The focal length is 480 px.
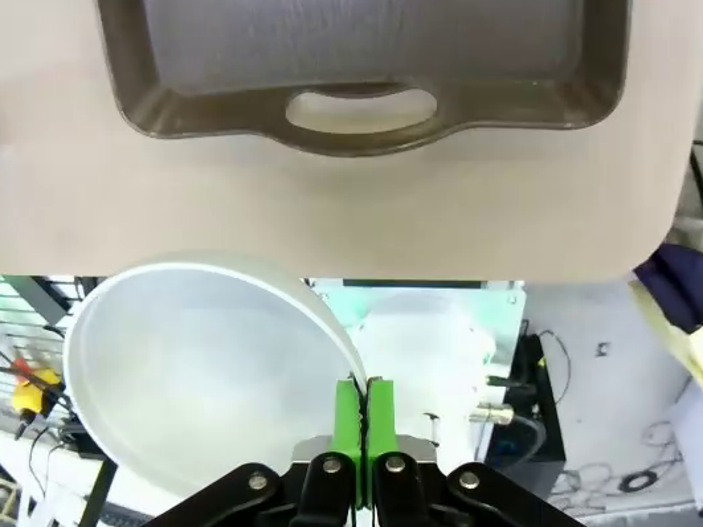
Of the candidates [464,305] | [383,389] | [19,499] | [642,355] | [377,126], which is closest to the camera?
[383,389]

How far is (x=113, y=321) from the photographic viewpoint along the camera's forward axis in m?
0.155

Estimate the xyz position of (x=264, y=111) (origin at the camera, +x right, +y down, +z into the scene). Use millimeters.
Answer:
(-50, -87, 264)

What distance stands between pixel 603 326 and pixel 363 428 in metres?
1.618

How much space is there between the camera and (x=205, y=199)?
32.1 centimetres

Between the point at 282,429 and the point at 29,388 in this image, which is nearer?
the point at 282,429

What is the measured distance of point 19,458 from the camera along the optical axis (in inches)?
33.08

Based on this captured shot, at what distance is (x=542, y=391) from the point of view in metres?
1.442

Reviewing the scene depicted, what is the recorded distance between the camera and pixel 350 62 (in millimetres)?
255

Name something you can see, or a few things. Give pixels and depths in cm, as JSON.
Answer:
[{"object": "whitish bowl", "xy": [195, 374], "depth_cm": 17.5}]

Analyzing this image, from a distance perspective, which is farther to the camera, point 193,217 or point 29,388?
point 29,388

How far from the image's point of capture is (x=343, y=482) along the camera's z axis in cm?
9.9

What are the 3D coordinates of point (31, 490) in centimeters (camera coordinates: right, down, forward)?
(-78.2, 54.4, 88.3)

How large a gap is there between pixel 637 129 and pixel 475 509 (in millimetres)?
262

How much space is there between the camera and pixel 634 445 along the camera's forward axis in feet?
6.106

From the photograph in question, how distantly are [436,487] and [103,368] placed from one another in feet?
0.424

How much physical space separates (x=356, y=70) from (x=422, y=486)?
0.742 ft

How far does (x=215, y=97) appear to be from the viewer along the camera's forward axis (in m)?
0.273
